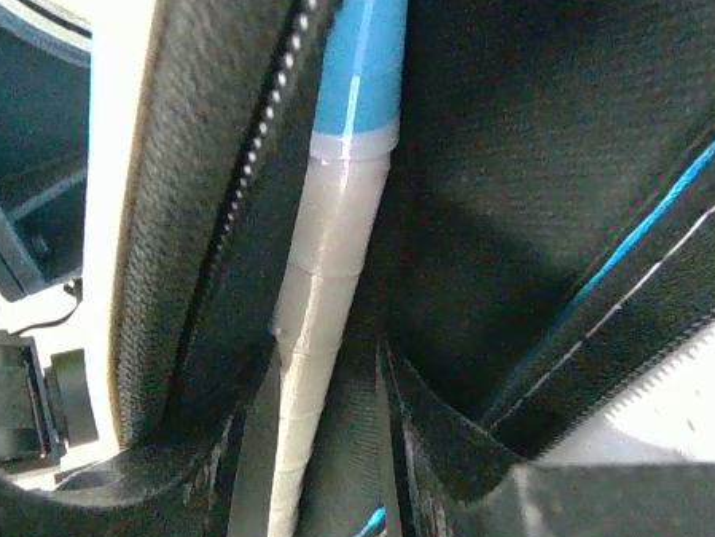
Say which is nearer to the lens: the point at [132, 472] or the point at [282, 445].
Answer:
Looks like the point at [132, 472].
Say which is nearer to the lens: the point at [679, 419] or the point at [430, 344].
Answer:
Looks like the point at [679, 419].
Is the separation between the point at [583, 113] and the camera under 4 cm?
Answer:
No
How far away from the viewer does the point at [193, 184] sit (cm)?
Answer:
Maybe 8.4 cm.
